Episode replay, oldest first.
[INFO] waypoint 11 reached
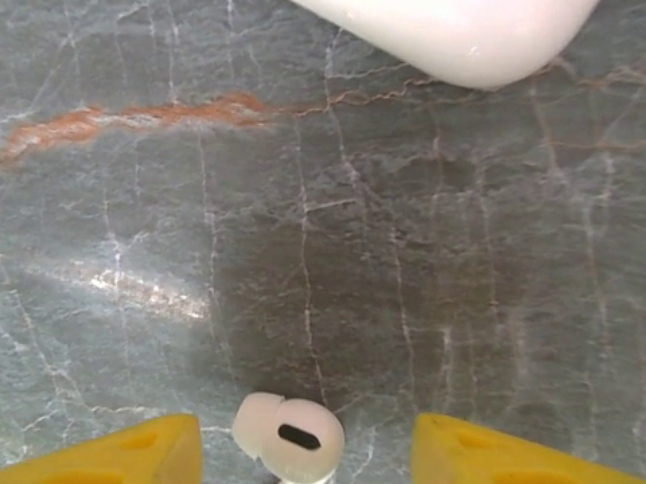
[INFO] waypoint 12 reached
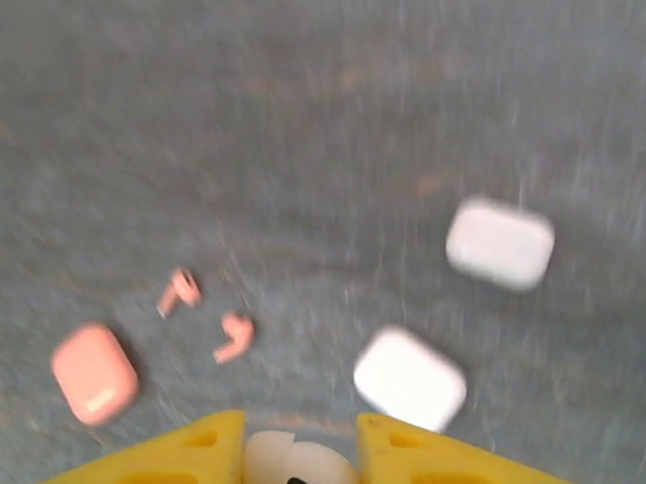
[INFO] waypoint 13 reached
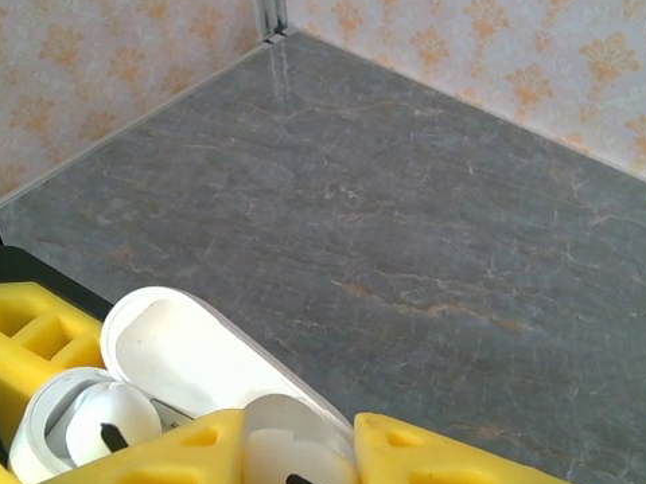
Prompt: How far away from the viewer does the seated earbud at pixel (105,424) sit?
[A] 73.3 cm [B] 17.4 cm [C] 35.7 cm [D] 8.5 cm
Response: D

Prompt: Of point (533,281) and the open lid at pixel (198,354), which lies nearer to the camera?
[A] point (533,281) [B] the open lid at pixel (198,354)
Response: B

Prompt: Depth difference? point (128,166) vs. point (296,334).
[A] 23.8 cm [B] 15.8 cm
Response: B

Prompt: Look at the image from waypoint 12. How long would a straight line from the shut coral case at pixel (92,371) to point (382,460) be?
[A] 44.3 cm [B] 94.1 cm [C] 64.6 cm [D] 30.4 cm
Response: D

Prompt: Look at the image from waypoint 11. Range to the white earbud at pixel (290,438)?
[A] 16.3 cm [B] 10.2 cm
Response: B

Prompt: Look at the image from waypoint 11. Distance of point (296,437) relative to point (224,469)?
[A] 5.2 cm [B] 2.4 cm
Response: B

